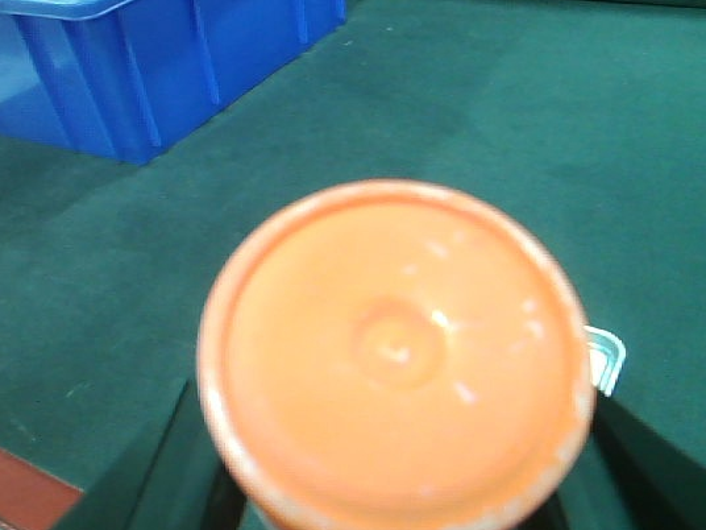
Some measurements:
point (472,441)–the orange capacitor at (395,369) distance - 12 millimeters
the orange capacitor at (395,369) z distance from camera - 82 millimeters
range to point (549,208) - 559 millimeters
